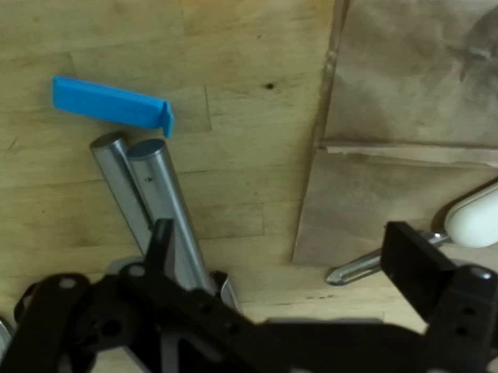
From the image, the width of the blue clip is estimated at 1.6 cm.
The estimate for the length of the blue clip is 6.0 cm.
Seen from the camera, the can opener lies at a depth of 18.3 cm.
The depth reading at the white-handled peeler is 19.3 cm.
